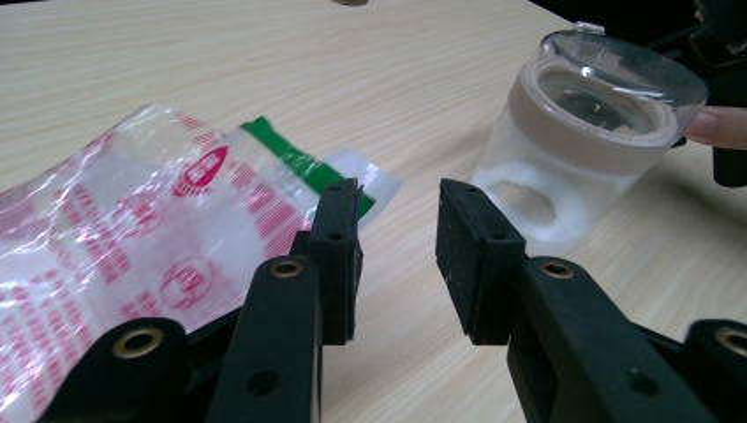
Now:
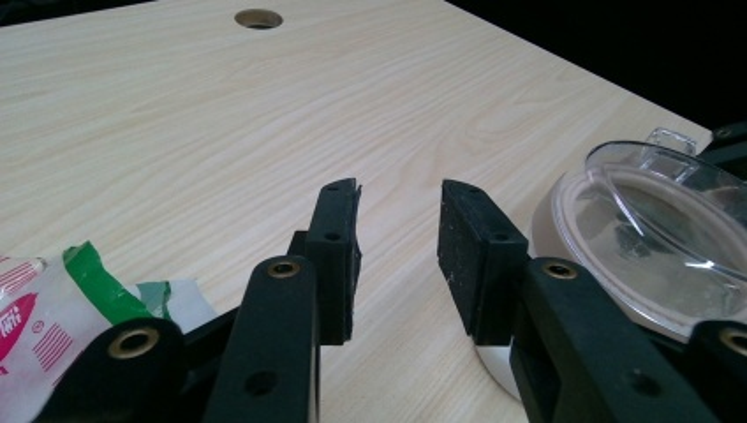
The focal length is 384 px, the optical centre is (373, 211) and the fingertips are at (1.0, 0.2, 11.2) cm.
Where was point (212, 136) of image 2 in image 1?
[312, 85]
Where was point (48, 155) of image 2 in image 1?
[186, 86]
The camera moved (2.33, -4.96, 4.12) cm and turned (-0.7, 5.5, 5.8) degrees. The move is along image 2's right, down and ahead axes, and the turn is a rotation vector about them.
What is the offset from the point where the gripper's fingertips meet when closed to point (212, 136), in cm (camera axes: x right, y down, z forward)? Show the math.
In image 1: (312, 85)
Lens distortion: small
Without the rotation = (312, 85) rotated by (0.7, -5.5, -5.8) degrees = (260, 86)
Parallax in y = 86 − 136 = -50 px
Pixels from centre = 86 − 211 = -125 px
Depth = (focal length × move down − pixels from centre × move ahead) / parallax = (384 × (-4.96) − (-125) × 4.12) / (-50) = (-1904.64 − (-515)) / (-50) = -1389.64 / (-50) = 27.8 cm
Right of the camera ≈ -11.8 cm
Down from the camera ≈ -5.5 cm
From the fingertips = (right, down, depth) − fingertips = (-11.8, -5.5, 27.8) − (1.0, 0.2, 11.2) = (-12.8, -5.7, 16.6) cm
Between the fingers? no
